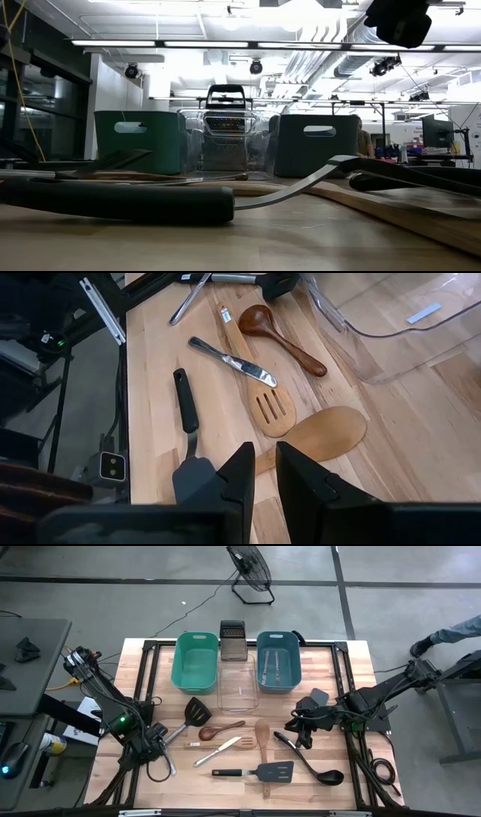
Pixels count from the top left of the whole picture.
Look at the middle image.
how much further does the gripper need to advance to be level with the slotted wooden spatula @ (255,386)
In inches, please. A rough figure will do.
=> ~10 in
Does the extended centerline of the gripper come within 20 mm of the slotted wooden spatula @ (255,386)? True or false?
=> False
